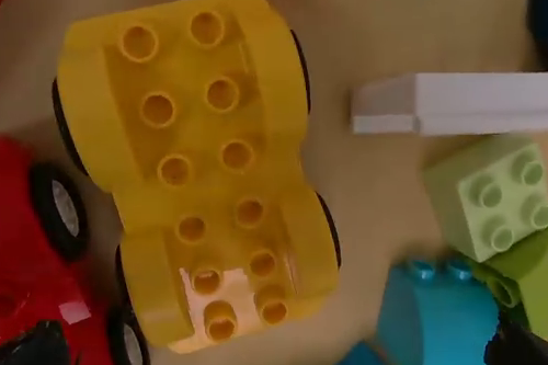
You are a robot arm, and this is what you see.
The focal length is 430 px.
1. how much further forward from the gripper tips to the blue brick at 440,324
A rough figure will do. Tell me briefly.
Close to 0.04 metres.
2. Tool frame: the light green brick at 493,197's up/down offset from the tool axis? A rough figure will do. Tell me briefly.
A correction of 0.01 metres up.
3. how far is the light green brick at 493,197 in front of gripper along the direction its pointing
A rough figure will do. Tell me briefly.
It's 0.06 metres.
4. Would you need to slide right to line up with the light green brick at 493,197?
Yes
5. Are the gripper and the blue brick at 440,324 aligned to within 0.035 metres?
No
